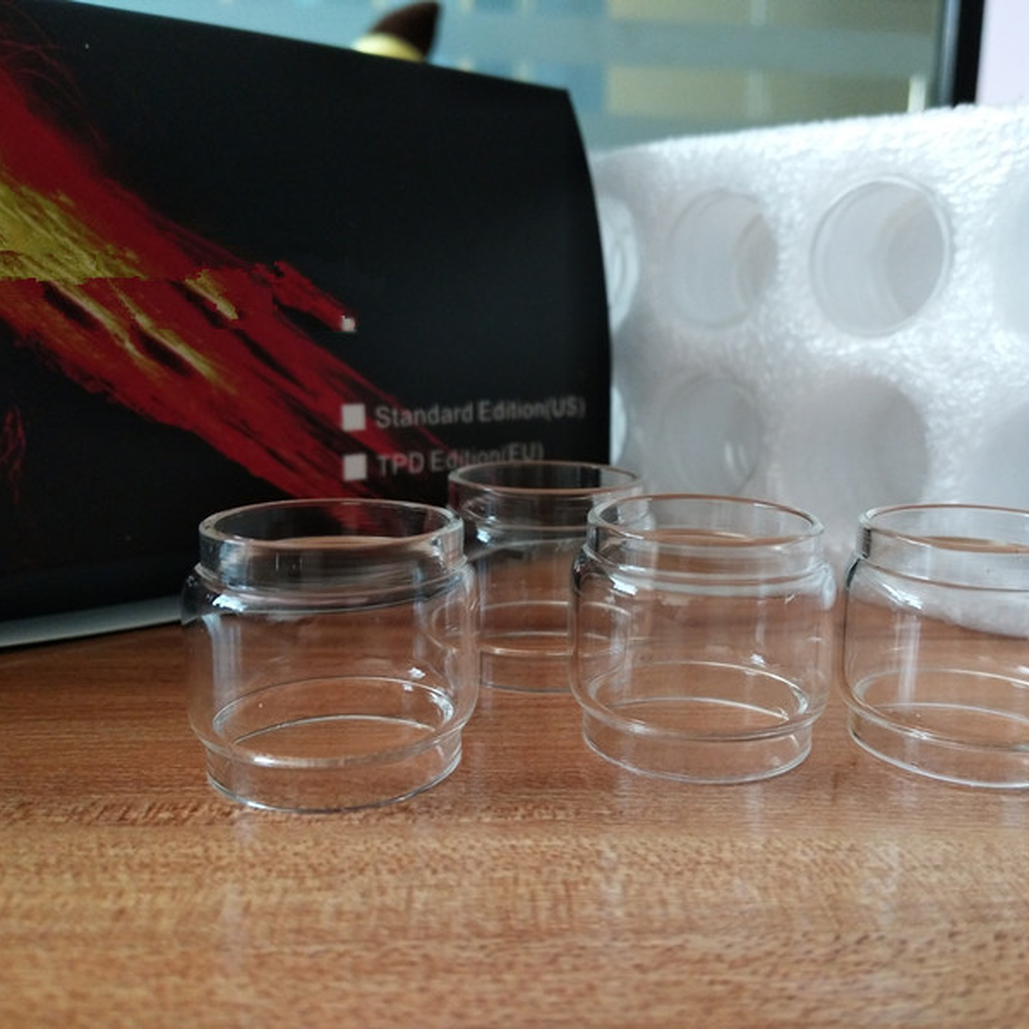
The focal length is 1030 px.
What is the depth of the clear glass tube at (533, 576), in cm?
14.1
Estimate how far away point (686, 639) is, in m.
0.105
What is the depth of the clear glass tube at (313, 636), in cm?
10.8
